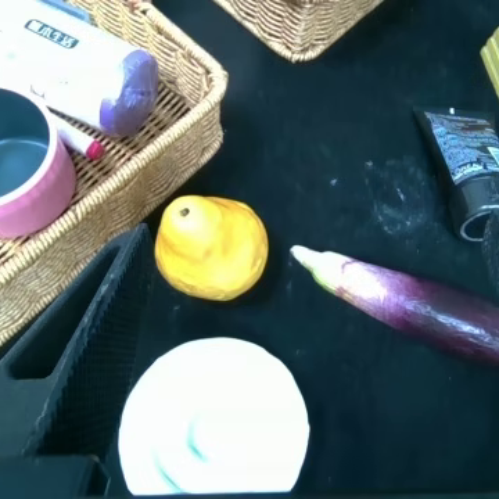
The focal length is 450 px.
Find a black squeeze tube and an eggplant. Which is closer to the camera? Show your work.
Black squeeze tube: pixel (459, 130), depth ≈ 37.1 cm
Eggplant: pixel (447, 318), depth ≈ 29.4 cm
Comparison: 29.4 < 37.1
Closer to the camera: eggplant
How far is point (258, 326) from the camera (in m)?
0.310
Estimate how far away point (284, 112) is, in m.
0.377
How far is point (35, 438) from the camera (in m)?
0.060
